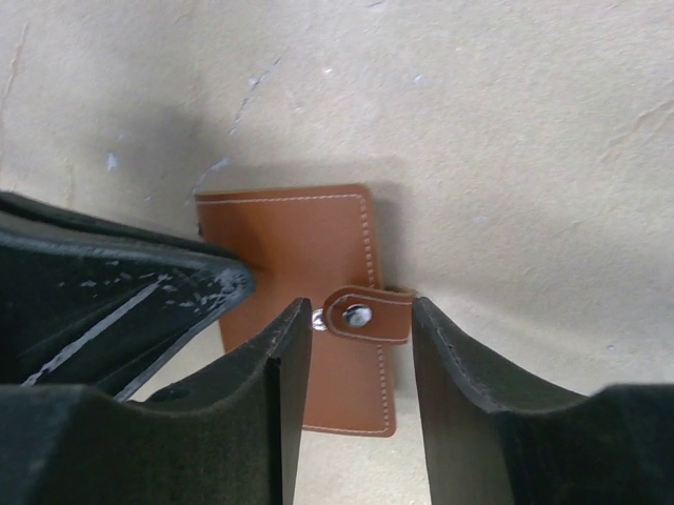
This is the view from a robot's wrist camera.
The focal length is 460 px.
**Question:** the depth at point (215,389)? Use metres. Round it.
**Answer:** about 0.08 m

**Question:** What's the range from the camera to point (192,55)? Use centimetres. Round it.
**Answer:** about 18 cm

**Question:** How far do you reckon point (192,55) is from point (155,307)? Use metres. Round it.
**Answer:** about 0.10 m

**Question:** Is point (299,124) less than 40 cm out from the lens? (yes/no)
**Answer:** yes

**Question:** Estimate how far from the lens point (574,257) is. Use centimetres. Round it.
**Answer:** about 16 cm

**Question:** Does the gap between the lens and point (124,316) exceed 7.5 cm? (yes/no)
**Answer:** yes

